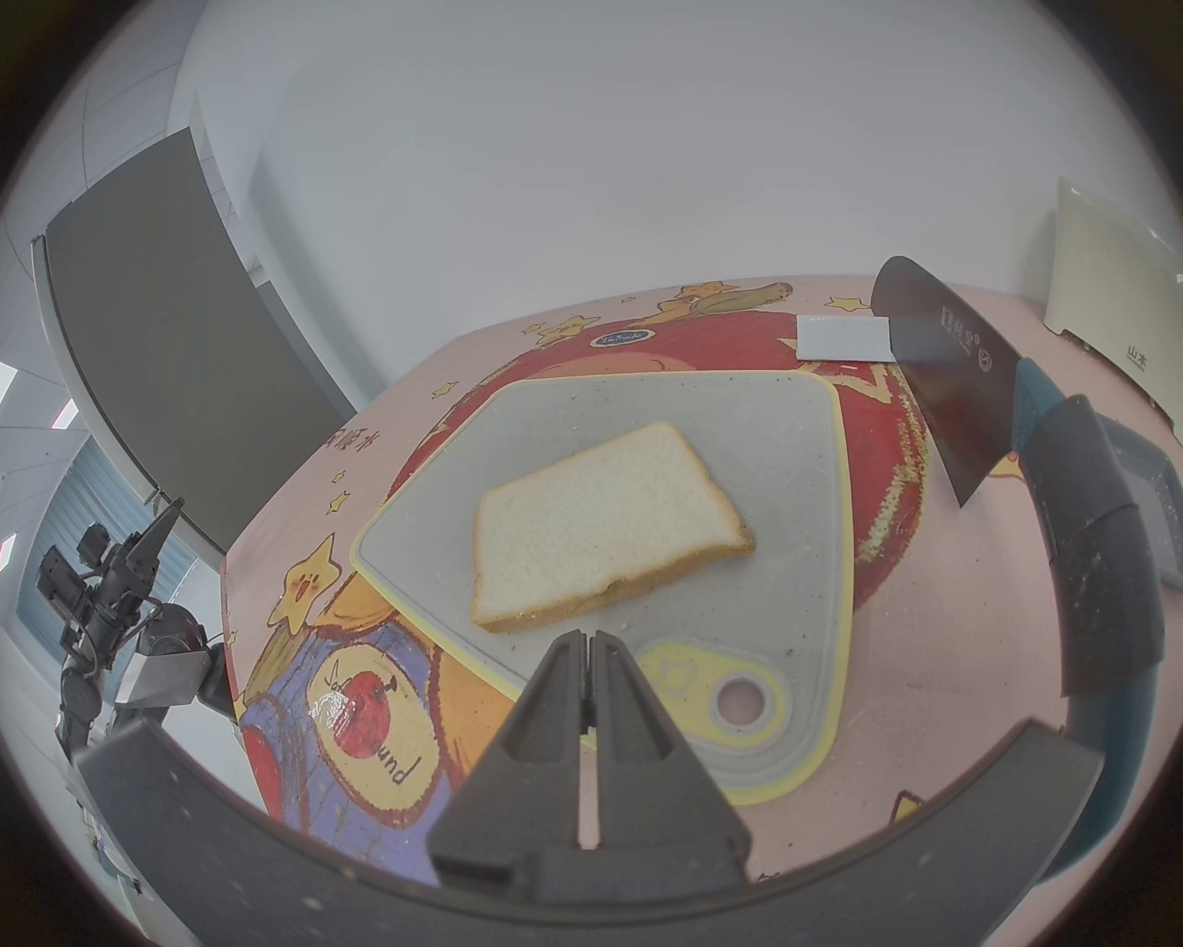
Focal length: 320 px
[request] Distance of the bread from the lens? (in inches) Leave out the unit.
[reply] 4.4
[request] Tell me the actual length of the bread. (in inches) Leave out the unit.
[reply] 3.7
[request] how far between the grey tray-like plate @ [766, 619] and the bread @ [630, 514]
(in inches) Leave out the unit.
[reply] 2.2
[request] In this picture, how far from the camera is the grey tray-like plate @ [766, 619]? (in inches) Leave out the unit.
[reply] 3.1
